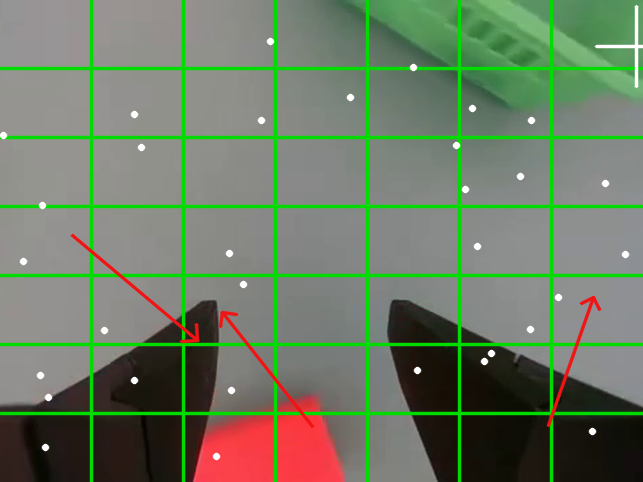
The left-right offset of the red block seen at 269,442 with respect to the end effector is 0.008m to the left.
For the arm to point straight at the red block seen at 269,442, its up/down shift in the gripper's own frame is 0.063m down.
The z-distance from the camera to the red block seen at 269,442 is 0.152m.
